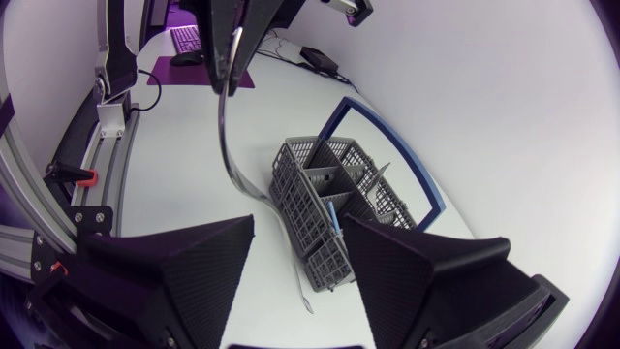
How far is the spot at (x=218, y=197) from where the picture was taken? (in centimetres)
Somewhere near 35.4 centimetres.
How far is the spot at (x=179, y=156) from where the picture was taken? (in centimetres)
Somewhere near 38.1 centimetres.
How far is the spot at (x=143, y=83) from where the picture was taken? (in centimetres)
Somewhere near 49.5 centimetres.
